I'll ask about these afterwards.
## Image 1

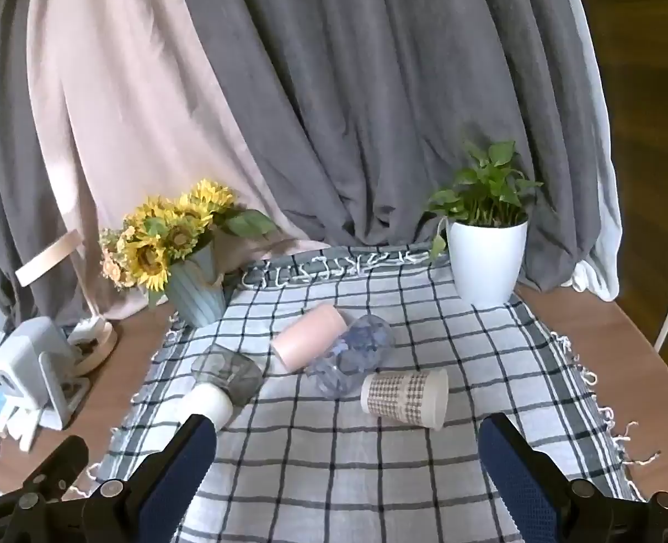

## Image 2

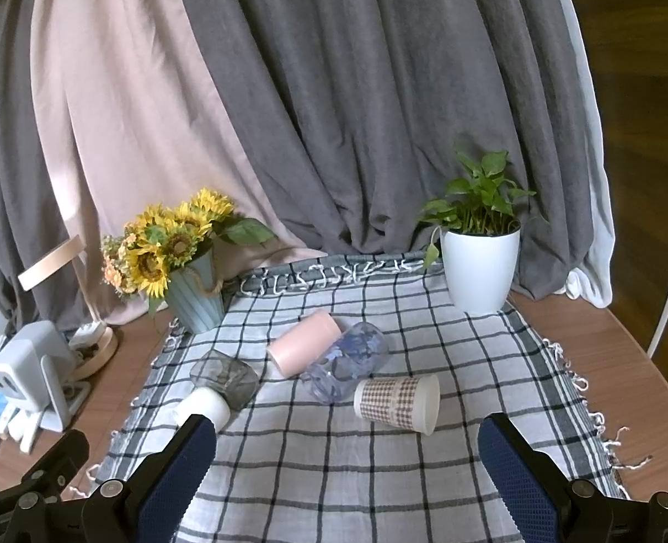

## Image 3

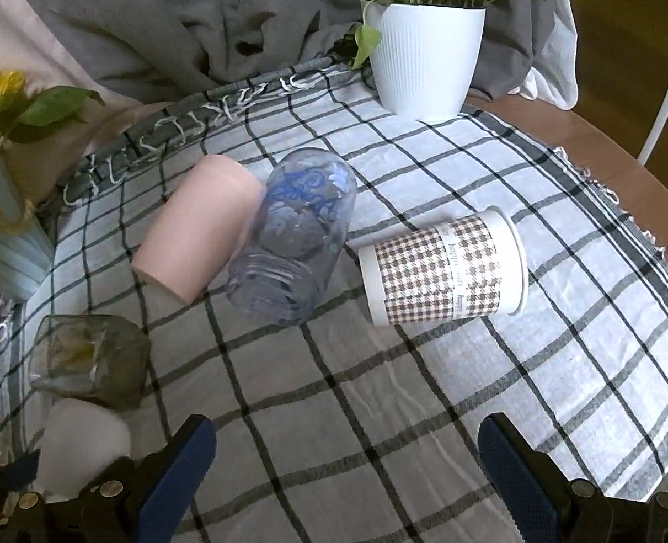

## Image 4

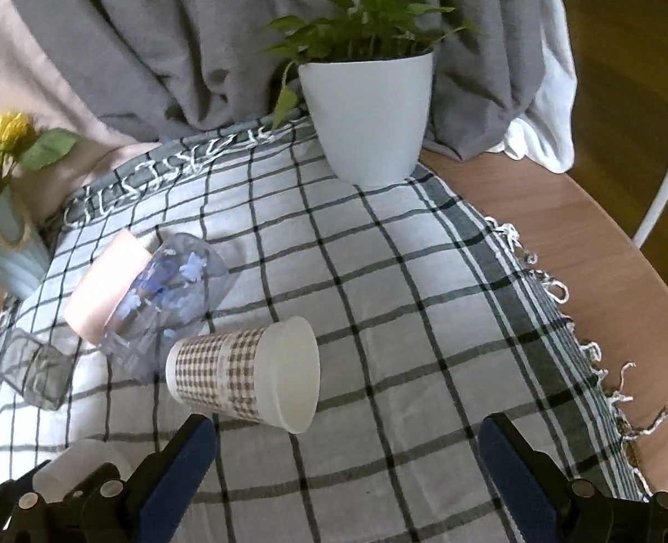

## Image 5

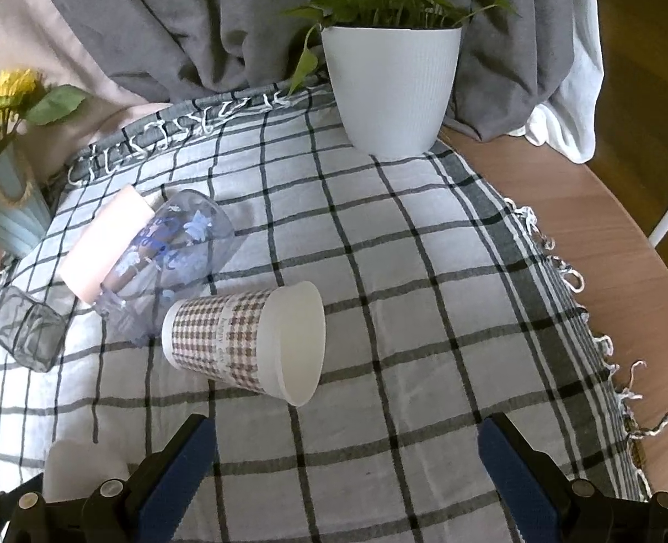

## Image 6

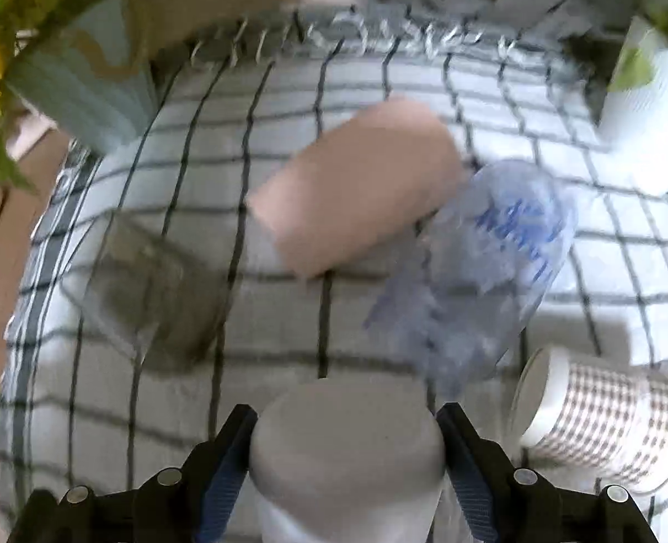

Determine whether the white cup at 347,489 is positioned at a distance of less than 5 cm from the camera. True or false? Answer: false
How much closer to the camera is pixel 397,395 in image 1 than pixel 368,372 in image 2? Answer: 9.6 cm
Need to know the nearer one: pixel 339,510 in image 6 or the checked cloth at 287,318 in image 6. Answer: pixel 339,510 in image 6
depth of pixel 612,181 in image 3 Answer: approx. 30.7 cm
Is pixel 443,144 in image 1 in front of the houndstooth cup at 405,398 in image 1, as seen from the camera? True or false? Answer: false
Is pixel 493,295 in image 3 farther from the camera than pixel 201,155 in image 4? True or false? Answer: false
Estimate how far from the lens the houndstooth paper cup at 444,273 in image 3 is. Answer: approx. 18.0 cm
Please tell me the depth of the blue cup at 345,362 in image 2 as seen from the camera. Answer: approx. 42.9 cm
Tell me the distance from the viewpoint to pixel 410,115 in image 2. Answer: approx. 60.7 cm
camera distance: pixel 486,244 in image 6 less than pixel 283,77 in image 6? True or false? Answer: true
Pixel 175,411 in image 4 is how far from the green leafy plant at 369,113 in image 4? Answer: approx. 31.3 cm
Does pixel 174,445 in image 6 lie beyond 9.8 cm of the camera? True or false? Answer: true
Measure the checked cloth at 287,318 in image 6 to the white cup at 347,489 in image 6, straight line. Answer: approx. 12.7 cm
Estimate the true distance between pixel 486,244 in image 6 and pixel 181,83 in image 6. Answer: approx. 38.1 cm
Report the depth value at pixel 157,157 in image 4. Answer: approx. 46.0 cm
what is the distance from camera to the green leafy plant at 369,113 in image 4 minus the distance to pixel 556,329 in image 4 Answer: approx. 7.4 cm
